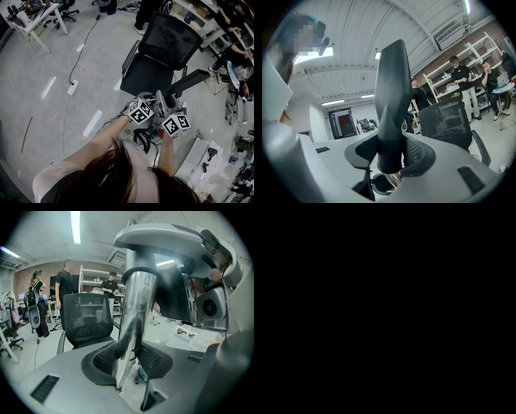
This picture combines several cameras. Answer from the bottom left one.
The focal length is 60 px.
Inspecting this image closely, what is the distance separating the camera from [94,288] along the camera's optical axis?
2.149m

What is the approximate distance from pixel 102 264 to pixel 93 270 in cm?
108.9

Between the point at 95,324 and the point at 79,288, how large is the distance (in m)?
2.019

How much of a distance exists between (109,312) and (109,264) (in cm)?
330.4

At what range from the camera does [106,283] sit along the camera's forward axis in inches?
77.03

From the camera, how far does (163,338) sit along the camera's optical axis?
158.1 cm

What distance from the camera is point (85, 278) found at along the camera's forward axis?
89.65 inches

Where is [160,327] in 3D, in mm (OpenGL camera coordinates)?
(1419, -674, -2285)

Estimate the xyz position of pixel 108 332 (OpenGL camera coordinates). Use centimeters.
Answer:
(-22.9, -26.0, -71.3)

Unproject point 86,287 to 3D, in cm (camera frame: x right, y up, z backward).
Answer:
(-187.5, 114.1, -240.4)

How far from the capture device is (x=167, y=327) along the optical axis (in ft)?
7.760

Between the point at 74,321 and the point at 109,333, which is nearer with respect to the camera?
the point at 74,321

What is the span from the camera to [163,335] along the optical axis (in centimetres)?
175.0

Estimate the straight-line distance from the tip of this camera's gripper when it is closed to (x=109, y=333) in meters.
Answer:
0.700

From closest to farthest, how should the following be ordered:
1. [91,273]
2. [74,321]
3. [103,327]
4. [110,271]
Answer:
[74,321] → [103,327] → [91,273] → [110,271]

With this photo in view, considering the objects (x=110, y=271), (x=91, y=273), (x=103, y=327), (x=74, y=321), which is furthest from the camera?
(x=110, y=271)

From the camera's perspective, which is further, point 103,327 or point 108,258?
point 108,258

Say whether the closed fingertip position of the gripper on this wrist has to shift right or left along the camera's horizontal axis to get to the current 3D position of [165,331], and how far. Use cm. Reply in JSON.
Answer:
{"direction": "right", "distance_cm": 145.1}

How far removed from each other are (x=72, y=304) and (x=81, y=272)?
2113 mm

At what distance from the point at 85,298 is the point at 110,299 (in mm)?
1638

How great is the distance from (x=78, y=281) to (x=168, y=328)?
4185 mm

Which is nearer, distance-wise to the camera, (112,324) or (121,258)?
(112,324)

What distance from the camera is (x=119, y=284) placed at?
2671 millimetres

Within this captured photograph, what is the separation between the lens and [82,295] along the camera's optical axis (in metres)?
0.561

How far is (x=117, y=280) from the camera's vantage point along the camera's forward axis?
10.555 feet

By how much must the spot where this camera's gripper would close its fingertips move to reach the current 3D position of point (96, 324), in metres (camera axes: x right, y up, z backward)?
(-0.346, -0.095, -0.515)

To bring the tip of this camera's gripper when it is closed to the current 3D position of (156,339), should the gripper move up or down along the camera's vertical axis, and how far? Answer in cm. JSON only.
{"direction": "down", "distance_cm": 74.1}
